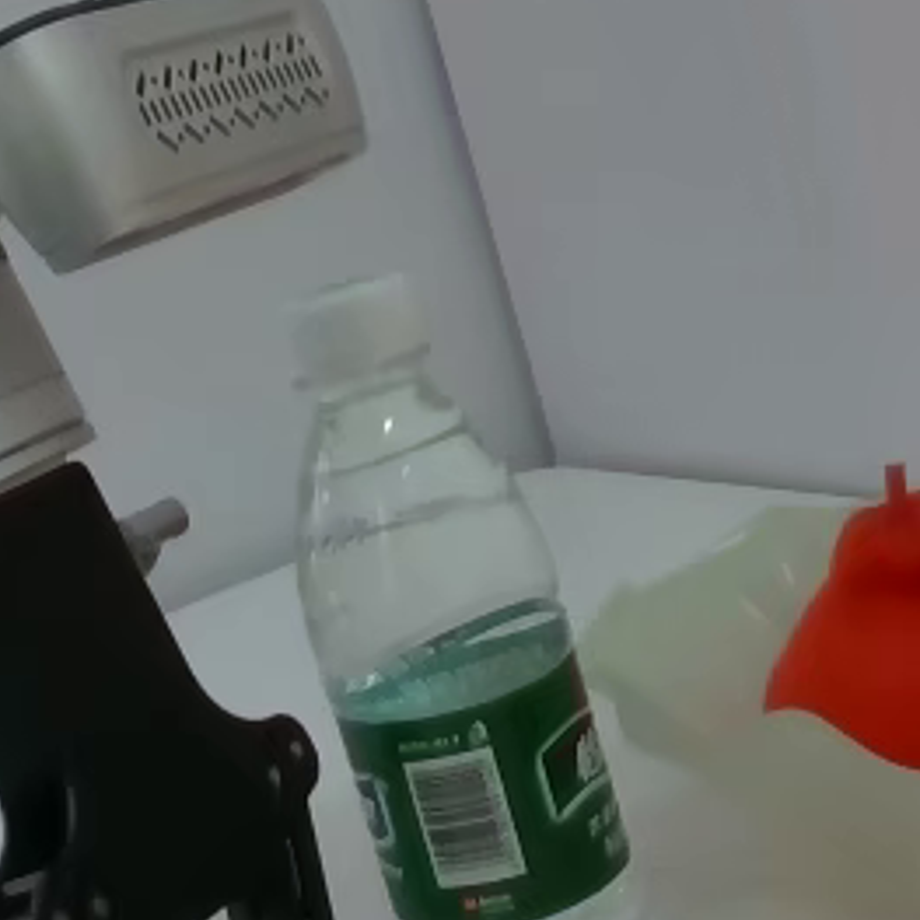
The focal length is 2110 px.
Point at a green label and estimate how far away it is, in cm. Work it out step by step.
Pixel: (491, 813)
Edge pixels: (364, 811), (599, 742)
Span in pixels = sqrt((599 - 364)**2 + (811 - 742)**2) = 245 px
Actual span ~ 5.7 cm
Distance from the camera = focal length * actual span / span in pixels = 2110 * 5.7 / 245 = 49.1 cm
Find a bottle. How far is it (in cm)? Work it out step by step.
Pixel: (428, 578)
Edge pixels: (327, 686), (564, 622)
Span in pixels = sqrt((564 - 327)**2 + (686 - 622)**2) = 245 px
Actual span ~ 5.7 cm
Distance from the camera = focal length * actual span / span in pixels = 2110 * 5.7 / 245 = 49.1 cm
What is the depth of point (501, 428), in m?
1.067
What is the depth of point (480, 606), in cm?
47.9
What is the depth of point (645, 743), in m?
0.505
